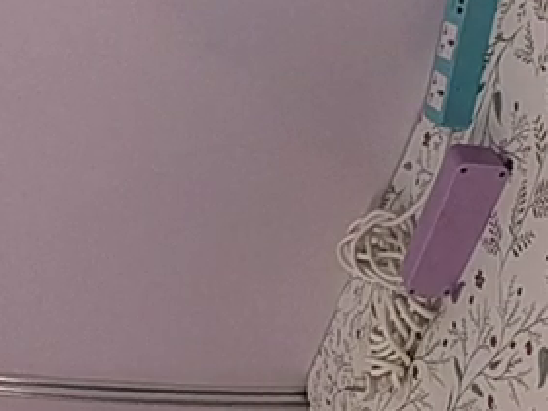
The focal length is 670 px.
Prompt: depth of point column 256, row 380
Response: About 1.147 meters

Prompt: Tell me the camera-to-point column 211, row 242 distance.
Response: About 0.864 meters

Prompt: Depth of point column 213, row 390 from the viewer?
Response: About 1.148 meters

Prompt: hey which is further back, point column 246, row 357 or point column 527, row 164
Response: Point column 246, row 357

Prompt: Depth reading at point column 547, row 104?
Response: About 0.477 meters

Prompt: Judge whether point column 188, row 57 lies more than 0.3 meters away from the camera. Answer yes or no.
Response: Yes

